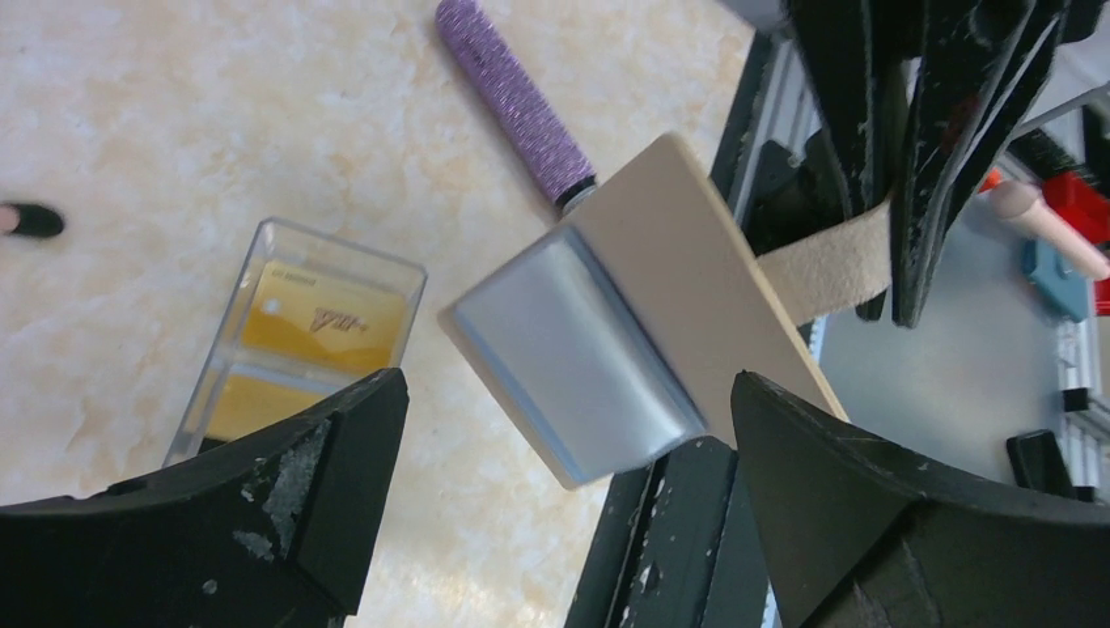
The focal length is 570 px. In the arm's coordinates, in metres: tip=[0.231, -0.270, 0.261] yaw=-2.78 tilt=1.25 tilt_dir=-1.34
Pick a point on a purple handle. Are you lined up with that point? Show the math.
Purple handle: at (537, 134)
Where the gripper would land if lowered vertically: (418, 468)
Offset right in the image ≈ 0.062 m
Offset up in the image ≈ 0.250 m
Image right, in the arm's axes = (cos(yaw), sin(yaw)) = (cos(-2.78), sin(-2.78)) = (-0.935, -0.354)
Image up, in the arm's axes = (-sin(yaw), cos(yaw)) = (0.354, -0.935)
Move = offset right × image right + offset up × image up = 0.062 × (-0.935, -0.354) + 0.250 × (0.354, -0.935) = (0.031, -0.256) m
Goal = tip + move = (0.231, -0.270) + (0.031, -0.256) = (0.262, -0.526) m
Length of the move = √(0.031² + (-0.256)²) = 0.258 m
Lined up (within 0.02 m)? 0.258 ≥ 0.02, so no
